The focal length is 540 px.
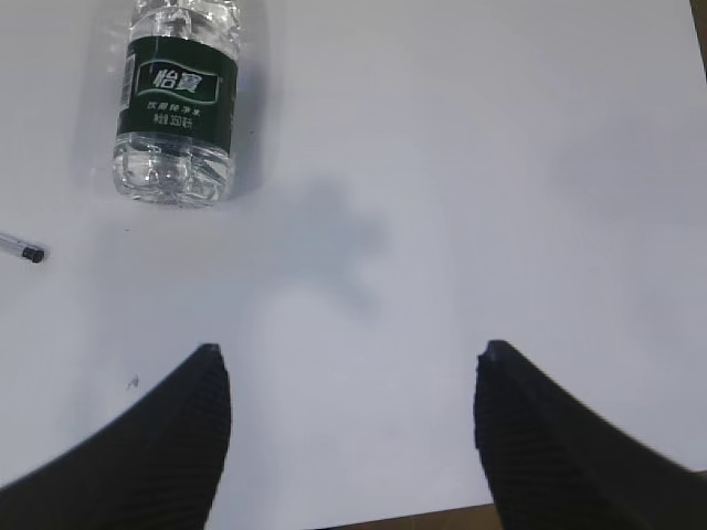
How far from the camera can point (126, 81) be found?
29.9 centimetres

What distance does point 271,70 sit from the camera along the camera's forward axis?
1.159 feet

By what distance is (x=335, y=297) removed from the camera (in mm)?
336

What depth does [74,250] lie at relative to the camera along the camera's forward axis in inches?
13.08

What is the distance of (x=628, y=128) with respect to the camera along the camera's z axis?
0.36 meters

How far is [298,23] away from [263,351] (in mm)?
213

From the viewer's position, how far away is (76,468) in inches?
2.86

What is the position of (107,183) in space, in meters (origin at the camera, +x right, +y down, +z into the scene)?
(-0.154, -0.038, 0.338)

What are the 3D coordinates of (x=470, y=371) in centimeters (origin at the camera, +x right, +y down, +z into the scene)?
(7.0, 7.8, 33.4)

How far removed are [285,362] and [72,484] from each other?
0.868ft

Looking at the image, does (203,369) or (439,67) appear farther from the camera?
(439,67)

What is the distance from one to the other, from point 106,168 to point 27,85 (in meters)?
0.07

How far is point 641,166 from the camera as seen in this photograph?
356 mm

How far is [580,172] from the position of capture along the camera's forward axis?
35.3 centimetres

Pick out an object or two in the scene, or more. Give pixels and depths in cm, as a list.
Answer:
- bottle (177, 99): 28.9 cm

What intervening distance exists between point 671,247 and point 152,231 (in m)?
0.33

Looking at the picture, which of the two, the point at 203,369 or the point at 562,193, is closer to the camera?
the point at 203,369
